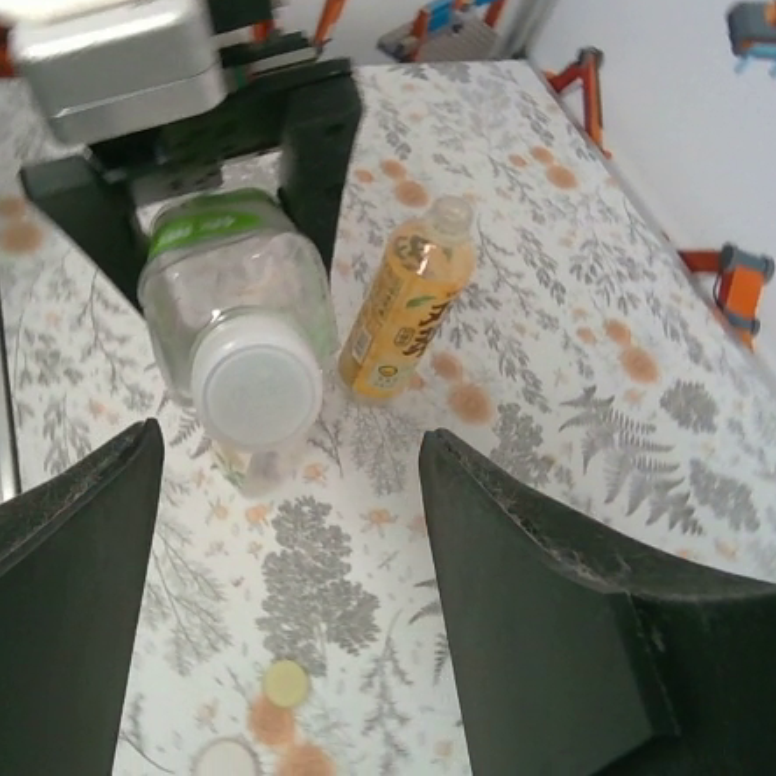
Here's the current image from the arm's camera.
Suppose a caption reads 'the yellow-orange bottle seen at (407, 298) appears on the right side of the pale yellow cap seen at (288, 684)'. Is the caption correct?
Answer: Yes.
In a swap of the white cap seen at (253, 391) and the yellow-orange bottle seen at (407, 298), is the white cap seen at (253, 391)'s trip across the image toward the left or right?
Answer: Right.
If a flash went off at the camera, which object would its light reach first, the white cap seen at (253, 391) or the pale yellow cap seen at (288, 684)?
Answer: The white cap.
If the gripper is at the image centre, which way, right or left, must it move in the image to get away from the white cap seen at (253, 391)?
Answer: Right.
Which wording, closer to or farther from, turns 'the white cap seen at (253, 391) is ___ the lens than the yellow-orange bottle seen at (407, 298)' into a correct statement?
Answer: Closer to.
In a NumPy image array indexed as img[row, col] with row 0 at the top, is the row index of the pale yellow cap seen at (288, 684) larger than that of the yellow-orange bottle seen at (407, 298)?
Answer: Yes.
